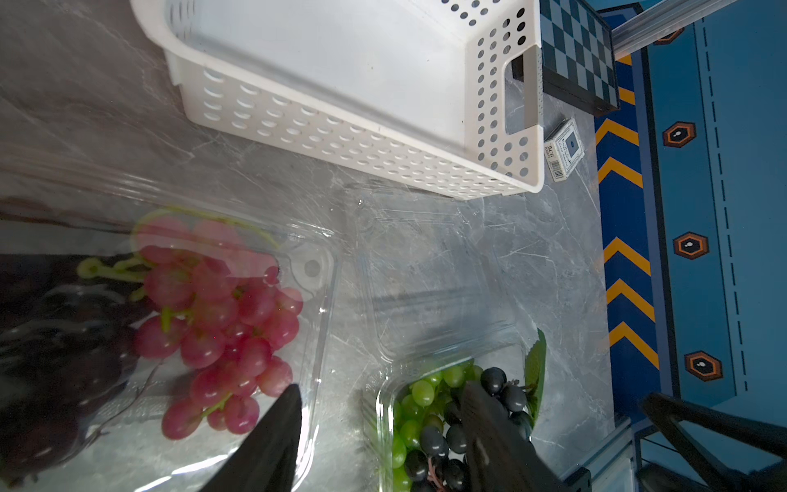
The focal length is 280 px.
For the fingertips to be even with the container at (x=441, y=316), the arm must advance 0.160 m.
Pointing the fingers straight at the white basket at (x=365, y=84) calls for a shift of 0.018 m left and 0.094 m up.
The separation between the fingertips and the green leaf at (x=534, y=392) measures 0.232 m.
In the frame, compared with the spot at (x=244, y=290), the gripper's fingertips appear lower.
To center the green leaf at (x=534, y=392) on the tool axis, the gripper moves 0.141 m right and 0.148 m down.
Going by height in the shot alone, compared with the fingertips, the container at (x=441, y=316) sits higher.
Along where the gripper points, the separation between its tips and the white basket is 0.225 m.
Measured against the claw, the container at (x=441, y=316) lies right.
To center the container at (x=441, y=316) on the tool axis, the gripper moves 0.059 m right and 0.106 m down.
